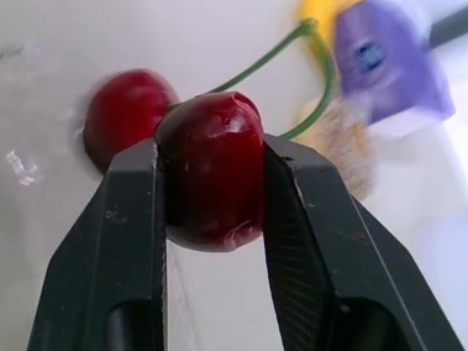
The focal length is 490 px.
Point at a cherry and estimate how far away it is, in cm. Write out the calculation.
Location: (209, 140)
Edge pixels: (204, 96), (224, 250)
Size in the image = √((224 - 204)² + (250 - 96)²) = 155 px
Actual size ≈ 2.9 cm
Depth = focal length · actual size / size in the image = 490 · 2.9 / 155 = 9.2 cm
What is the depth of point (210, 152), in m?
0.085
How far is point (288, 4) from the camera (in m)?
0.473
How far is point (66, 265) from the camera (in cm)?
6.4
